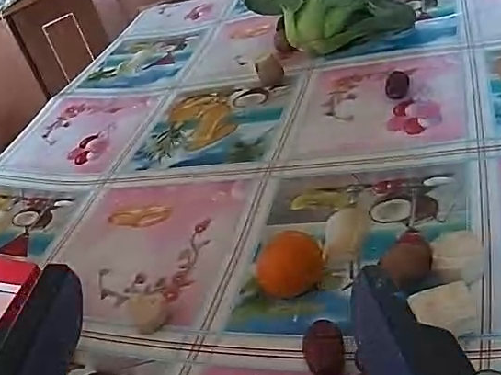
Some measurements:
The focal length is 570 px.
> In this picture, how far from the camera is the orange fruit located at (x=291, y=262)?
Looks like 26.5 cm.
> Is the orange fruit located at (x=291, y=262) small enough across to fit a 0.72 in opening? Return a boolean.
false
